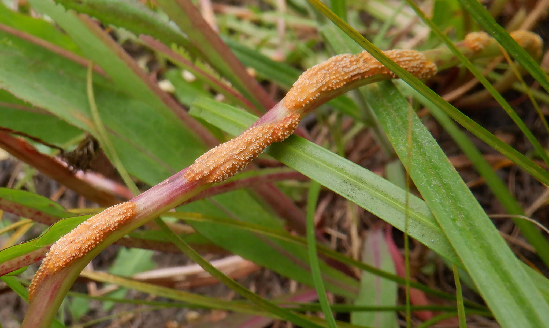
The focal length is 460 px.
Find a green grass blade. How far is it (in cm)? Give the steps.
Pixel: (320, 247)
Edges: (170, 214), (480, 306)
Size in pixels = √((480 - 170)² + (306 - 214)²) = 323 px
Physical size ≈ 8.3 cm
Distance from the camera = focal length · physical size / size in pixels = 460 · 8.3 / 323 = 11.8 cm
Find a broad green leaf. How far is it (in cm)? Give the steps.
Pixel: (340, 177)
Edges: (199, 100), (458, 261)
Size in pixels = √((458 - 199)² + (261 - 100)²) = 305 px
Physical size ≈ 6.2 cm
Distance from the camera = focal length · physical size / size in pixels = 460 · 6.2 / 305 = 9.4 cm
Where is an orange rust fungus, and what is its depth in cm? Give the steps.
Pixel: (352, 73)
Edges: (286, 95), (424, 55)
Size in pixels = √((424 - 286)² + (95 - 55)²) = 144 px
Physical size ≈ 3.1 cm
Distance from the camera = focal length · physical size / size in pixels = 460 · 3.1 / 144 = 9.9 cm
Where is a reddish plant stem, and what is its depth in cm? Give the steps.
Pixel: (246, 184)
Edges: (181, 204), (308, 178)
Size in pixels = √((308 - 181)² + (204 - 178)²) = 130 px
Physical size ≈ 3.5 cm
Distance from the camera = focal length · physical size / size in pixels = 460 · 3.5 / 130 = 12.4 cm
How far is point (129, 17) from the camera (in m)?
0.120
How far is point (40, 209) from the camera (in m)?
0.109
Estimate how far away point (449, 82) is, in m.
0.167
